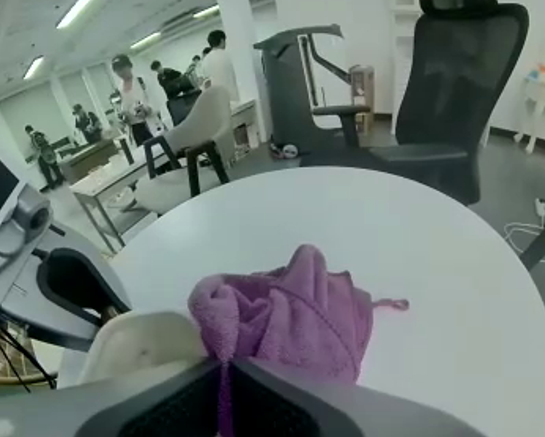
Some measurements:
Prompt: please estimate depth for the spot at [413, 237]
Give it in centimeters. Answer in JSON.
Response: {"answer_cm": 25.5}

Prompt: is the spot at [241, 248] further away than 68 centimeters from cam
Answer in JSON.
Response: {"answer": false}

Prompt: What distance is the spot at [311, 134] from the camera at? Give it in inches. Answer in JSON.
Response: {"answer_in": 83.9}

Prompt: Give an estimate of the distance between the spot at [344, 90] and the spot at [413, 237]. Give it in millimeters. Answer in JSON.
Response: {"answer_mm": 2056}

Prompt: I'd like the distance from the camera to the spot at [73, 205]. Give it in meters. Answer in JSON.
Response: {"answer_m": 2.908}

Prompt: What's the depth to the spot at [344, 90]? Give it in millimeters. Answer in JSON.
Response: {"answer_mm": 1934}

